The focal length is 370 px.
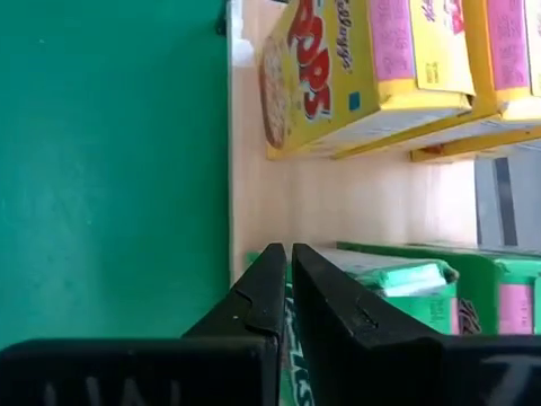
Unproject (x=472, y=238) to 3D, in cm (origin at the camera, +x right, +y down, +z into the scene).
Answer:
(15.6, 2.8, 28.8)

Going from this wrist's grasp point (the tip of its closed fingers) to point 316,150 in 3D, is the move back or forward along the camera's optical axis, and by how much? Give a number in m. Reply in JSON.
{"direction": "forward", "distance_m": 0.094}

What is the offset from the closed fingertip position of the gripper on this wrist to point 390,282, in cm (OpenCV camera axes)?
(3.0, 0.6, 0.7)

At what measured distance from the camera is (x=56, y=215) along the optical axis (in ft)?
0.767

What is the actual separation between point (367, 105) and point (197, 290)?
7.28 inches

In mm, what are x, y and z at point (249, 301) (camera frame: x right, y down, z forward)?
(-4, 19, 70)

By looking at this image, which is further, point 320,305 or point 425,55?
point 425,55

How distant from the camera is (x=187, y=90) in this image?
266 mm

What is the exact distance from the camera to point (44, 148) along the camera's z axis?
0.767 ft

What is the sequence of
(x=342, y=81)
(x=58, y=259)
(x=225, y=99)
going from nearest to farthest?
(x=342, y=81), (x=58, y=259), (x=225, y=99)

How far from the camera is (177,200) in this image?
0.259 metres

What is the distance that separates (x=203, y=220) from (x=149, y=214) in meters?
0.038

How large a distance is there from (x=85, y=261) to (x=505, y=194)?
164.9 cm

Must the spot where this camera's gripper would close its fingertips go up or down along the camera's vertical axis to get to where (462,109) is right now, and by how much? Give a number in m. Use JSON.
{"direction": "up", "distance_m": 0.052}

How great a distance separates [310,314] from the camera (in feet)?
0.271

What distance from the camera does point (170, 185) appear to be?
0.258 metres

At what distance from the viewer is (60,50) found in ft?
0.788

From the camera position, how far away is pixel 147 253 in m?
0.251

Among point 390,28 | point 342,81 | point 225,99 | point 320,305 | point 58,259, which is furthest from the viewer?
point 225,99

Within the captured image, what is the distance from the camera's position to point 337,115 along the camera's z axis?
14.7 cm

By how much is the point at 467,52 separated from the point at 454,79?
2.4 centimetres

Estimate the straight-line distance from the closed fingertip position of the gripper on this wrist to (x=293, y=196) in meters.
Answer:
0.133

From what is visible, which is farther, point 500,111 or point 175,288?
point 175,288

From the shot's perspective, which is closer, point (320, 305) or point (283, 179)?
point (320, 305)

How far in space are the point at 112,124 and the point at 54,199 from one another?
62 mm

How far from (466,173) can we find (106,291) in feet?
0.910

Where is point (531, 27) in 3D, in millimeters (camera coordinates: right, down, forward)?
(96, -65, 138)
